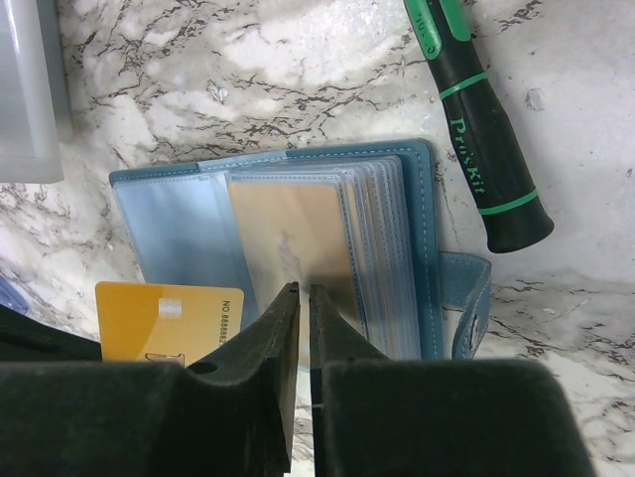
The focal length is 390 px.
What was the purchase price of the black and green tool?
The photo cannot show its price.

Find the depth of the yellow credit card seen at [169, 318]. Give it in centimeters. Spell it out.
Fifteen centimetres.

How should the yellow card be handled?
It should be held gently by its edges to avoid bending or scratching it.

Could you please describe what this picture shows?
The picture shows a black gripper near a yellow card and an open blue card holder with clear sleeves on a marbled surface, with a black and green tool and part of a pale container nearby.

